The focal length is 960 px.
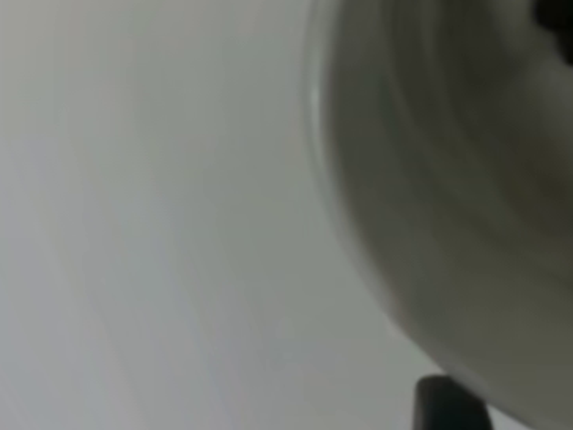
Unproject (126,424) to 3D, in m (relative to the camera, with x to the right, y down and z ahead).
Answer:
(-0.045, 0.059, 0.269)

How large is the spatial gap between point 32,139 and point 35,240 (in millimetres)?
30

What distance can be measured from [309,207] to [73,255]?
2.82 inches

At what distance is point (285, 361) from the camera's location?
22.7cm

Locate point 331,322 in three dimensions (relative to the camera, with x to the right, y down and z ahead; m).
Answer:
(0.010, 0.024, 0.214)

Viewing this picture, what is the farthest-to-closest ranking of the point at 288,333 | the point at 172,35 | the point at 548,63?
the point at 288,333
the point at 172,35
the point at 548,63

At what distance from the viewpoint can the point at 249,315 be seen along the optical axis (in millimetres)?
225

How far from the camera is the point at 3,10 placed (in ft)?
0.68

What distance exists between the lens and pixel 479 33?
0.524 ft

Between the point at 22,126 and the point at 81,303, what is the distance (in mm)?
50

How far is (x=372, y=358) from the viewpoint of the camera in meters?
0.21

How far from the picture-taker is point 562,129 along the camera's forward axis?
6.42 inches

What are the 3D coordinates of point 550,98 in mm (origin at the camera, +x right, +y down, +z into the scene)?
(44, -20, 162)

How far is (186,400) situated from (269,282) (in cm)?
5.4

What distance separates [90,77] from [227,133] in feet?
0.11

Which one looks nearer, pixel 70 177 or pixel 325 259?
pixel 325 259

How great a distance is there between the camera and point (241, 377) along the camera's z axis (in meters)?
0.24

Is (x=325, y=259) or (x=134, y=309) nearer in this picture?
(x=325, y=259)

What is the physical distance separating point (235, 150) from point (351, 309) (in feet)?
0.14

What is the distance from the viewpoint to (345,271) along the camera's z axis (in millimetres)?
204

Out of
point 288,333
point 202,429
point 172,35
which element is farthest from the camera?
point 202,429

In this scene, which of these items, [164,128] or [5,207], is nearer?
[164,128]

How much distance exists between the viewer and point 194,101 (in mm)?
198
